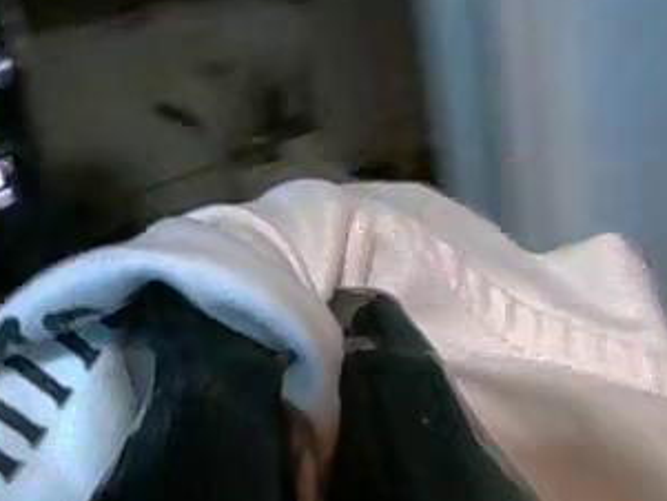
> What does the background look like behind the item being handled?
Blurry, dark on the left, blue-grey on the right
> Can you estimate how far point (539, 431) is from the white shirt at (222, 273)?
Approximately 4.8 centimetres.
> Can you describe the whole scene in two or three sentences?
Two dark gripper fingers reach up from the bottom of the view and press into a bunched-up piece of pale fabric. The fabric looks white to pinkish, with a seam and a row of dark marks on its left part. Behind it, the background is blurry, dark on the left and pale blue-grey on the right.
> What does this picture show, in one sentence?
It shows a close-up of a dark two-fingered gripper at a folded piece of pale, light-coloured fabric.
